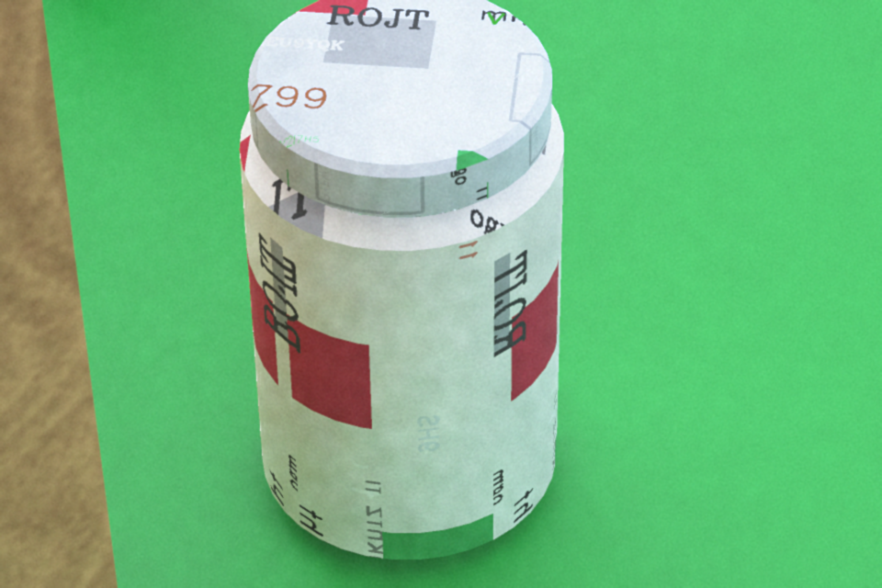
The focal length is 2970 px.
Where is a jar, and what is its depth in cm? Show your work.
Location: (404, 271)
Opposite edges: (249, 279), (559, 279)
Apparent size = 559 - 249 = 310 px
Physical size ≈ 7.0 cm
Distance from the camera = focal length × physical size / apparent size = 2970 × 7.0 / 310 = 67.1 cm
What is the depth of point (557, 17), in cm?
85.6
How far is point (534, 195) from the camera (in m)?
0.641
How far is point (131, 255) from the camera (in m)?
0.784
